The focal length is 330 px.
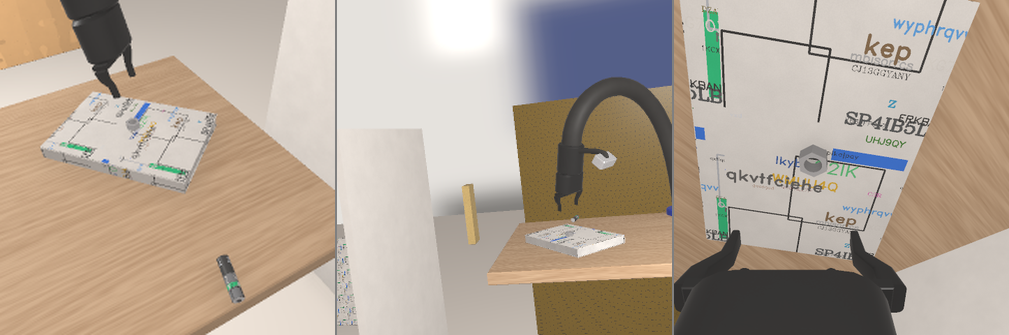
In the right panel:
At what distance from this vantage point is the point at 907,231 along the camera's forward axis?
0.323 m

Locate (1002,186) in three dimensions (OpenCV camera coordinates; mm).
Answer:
(133, 15, 285)

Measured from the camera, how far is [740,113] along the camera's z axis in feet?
0.719

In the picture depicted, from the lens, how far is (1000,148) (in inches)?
10.26

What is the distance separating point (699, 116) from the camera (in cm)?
22.1

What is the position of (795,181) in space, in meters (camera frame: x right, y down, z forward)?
(-0.036, 0.011, 0.257)

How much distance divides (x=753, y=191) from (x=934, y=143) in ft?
0.485

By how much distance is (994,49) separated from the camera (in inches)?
8.41

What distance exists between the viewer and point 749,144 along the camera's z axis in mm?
235

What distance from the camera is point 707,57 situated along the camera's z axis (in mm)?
195

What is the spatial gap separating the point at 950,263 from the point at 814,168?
1.838 feet

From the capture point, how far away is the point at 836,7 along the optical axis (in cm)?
17.8

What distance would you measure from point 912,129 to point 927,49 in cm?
5.3

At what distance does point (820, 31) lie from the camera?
0.186 m

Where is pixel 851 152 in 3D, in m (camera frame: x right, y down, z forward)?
(0.007, -0.011, 0.239)

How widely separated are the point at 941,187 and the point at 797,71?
0.521ft
